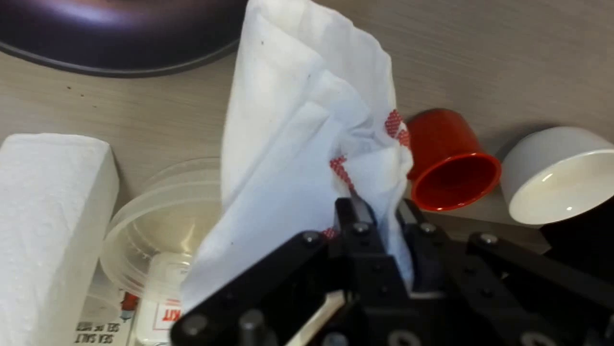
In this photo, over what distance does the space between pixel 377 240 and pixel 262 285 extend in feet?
0.143

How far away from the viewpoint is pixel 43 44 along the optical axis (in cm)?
25.7

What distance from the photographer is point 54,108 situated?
1.154ft

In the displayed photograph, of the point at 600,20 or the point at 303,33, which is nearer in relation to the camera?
the point at 303,33

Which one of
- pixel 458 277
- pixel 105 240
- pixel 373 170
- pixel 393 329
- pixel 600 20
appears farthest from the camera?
pixel 105 240

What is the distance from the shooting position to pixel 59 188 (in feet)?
1.114

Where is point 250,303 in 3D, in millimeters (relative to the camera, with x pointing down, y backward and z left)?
(34, -91, 15)

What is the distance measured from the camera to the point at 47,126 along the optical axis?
1.207 ft

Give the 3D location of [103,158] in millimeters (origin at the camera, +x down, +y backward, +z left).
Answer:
(-16, -376, 217)

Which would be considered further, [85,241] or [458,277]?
[85,241]

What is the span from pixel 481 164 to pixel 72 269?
419mm

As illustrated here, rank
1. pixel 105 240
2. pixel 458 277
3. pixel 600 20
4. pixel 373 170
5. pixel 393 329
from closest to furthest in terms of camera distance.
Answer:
pixel 393 329 < pixel 458 277 < pixel 373 170 < pixel 600 20 < pixel 105 240

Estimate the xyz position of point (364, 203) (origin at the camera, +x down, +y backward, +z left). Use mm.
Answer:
(13, -154, -25)

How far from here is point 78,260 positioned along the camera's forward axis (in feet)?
1.094

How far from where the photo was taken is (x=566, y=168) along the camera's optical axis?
17.30 inches

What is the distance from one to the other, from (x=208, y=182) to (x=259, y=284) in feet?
1.022

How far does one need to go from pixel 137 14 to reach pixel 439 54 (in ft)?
0.893

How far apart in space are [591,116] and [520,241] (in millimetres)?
260

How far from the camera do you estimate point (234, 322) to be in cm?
8.6

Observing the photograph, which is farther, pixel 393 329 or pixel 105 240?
pixel 105 240

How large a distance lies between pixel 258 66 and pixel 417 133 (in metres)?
0.253

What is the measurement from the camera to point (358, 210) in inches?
5.83

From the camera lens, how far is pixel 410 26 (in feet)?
1.056
